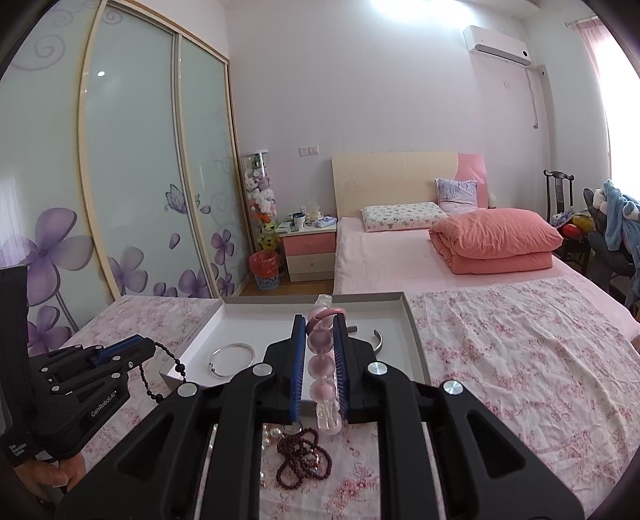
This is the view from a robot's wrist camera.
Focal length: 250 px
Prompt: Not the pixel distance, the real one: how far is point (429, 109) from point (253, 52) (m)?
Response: Approx. 1.80 m

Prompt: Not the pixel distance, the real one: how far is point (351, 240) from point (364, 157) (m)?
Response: Approx. 0.86 m

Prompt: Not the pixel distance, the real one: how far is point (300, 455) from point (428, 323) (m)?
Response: Approx. 0.27 m

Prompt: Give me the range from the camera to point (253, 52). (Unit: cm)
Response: Approx. 174 cm

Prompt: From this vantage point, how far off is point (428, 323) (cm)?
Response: Approx. 35 cm

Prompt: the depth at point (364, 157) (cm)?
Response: Approx. 201 cm

